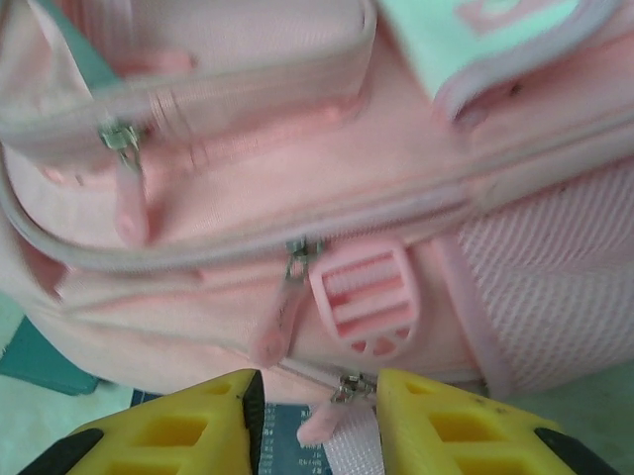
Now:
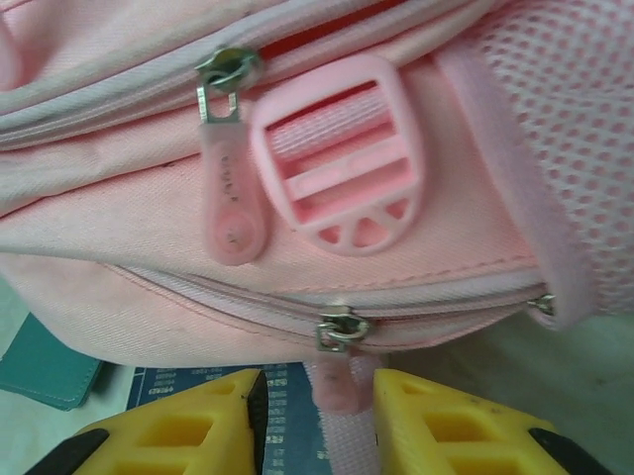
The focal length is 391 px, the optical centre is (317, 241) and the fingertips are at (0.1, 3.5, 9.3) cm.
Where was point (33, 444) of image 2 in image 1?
[36, 424]
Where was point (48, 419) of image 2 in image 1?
[53, 402]
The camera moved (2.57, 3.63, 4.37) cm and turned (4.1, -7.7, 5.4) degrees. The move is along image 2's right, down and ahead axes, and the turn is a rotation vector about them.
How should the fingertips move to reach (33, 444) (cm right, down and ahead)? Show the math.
In image 1: (36, 424)
Lens distortion: small
With the camera's turn undone = (36, 424) rotated by (-4.1, 7.7, -5.4) degrees = (119, 465)
Parallax in x = 119 - 33 = 86 px
Pixels from centre = 119 - 317 = -198 px
Depth = (focal length · move right - pixels from centre · move ahead) / parallax = (391 · 2.57 - (-198) · 4.37) / 86 = (1004.87 - (-865.26)) / 86 = 1870.13 / 86 = 21.7 cm
Right of the camera ≈ -16.0 cm
Down from the camera ≈ 11.5 cm
Offset = (right, down, depth) - fingertips = (-16.0, 11.5, 21.7) - (0.1, 3.5, 9.3) = (-16.1, 8.0, 12.4) cm
Between the fingers? no
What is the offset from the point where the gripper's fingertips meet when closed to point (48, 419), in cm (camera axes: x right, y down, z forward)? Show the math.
In image 1: (53, 402)
Lens distortion: small
With the camera's turn undone = (53, 402) rotated by (-4.1, 7.7, -5.4) degrees = (133, 443)
Parallax in x = 133 - 48 = 85 px
Pixels from centre = 133 - 317 = -184 px
Depth = (focal length · move right - pixels from centre · move ahead) / parallax = (391 · 2.57 - (-184) · 4.37) / 85 = (1004.87 - (-804.08)) / 85 = 1808.95 / 85 = 21.3 cm
Right of the camera ≈ -14.9 cm
Down from the camera ≈ 9.8 cm
Offset = (right, down, depth) - fingertips = (-14.9, 9.8, 21.3) - (0.1, 3.5, 9.3) = (-15.0, 6.3, 12.0) cm
Between the fingers? no
